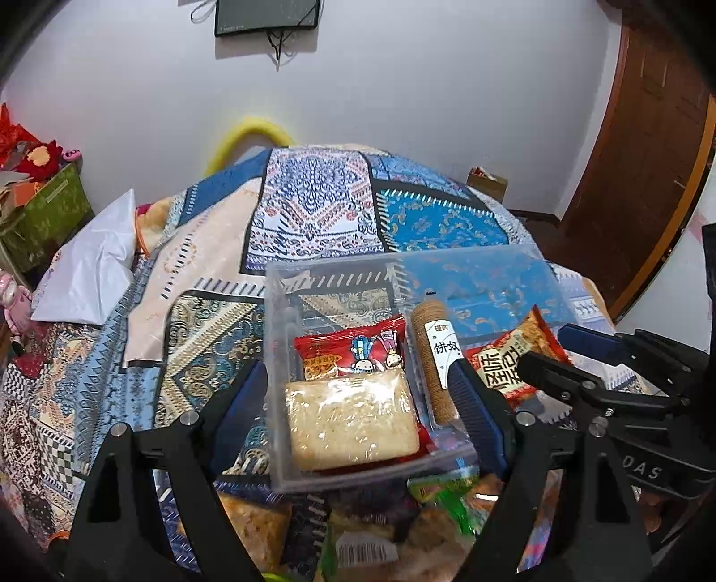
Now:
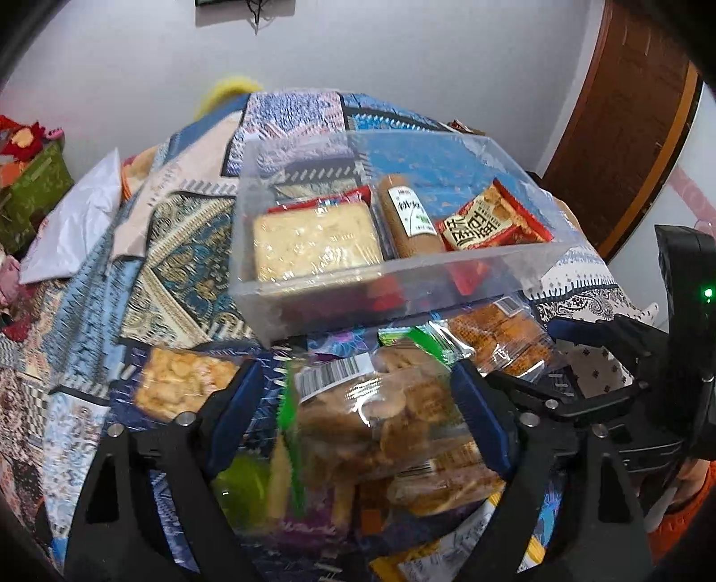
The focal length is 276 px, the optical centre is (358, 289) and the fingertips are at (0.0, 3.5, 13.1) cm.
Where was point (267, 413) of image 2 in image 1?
[302, 544]
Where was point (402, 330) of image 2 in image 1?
[429, 479]
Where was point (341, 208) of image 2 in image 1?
[377, 372]
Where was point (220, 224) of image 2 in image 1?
[242, 333]
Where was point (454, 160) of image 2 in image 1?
[491, 258]
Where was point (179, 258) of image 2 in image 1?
[201, 370]
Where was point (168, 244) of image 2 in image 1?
[188, 352]
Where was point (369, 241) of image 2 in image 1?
[404, 417]
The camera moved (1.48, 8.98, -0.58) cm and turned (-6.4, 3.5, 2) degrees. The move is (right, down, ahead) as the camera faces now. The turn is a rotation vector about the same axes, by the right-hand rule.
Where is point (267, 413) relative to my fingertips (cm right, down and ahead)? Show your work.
Match in image 1: (302, 544)
Lens distortion: too large to triangulate
Depth ≈ 15.1 cm
Right of the camera ≈ -5.6 cm
Down from the camera ≈ 7.6 cm
From the fingertips = (right, down, depth) - fingertips = (-5.6, 7.6, 15.1) - (0.0, 3.5, 13.1) = (-5.6, 4.1, 2.0) cm
Between the fingers? no
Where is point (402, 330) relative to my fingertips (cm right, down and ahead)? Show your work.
Match in image 1: (429, 479)
Lens distortion: too large to triangulate
Depth ≈ 18.2 cm
Right of the camera = (x - centre x) · depth / focal length = (402 - 358) · 18.2 / 276 = 2.9 cm
Down from the camera = (y - centre y) · depth / focal length = (330 - 289) · 18.2 / 276 = 2.7 cm
From the fingertips = (right, down, depth) - fingertips = (2.9, 2.7, 18.2) - (0.0, 3.5, 13.1) = (2.9, -0.8, 5.1) cm
Between the fingers? no
